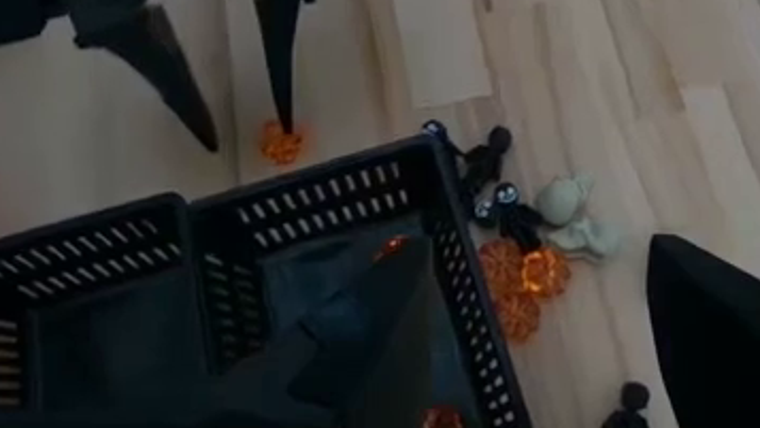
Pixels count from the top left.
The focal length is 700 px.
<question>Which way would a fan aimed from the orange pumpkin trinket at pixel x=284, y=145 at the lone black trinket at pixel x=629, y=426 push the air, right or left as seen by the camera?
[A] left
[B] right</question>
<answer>B</answer>
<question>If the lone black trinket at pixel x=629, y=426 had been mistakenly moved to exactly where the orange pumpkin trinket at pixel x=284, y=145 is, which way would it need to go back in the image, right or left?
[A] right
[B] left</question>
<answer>A</answer>
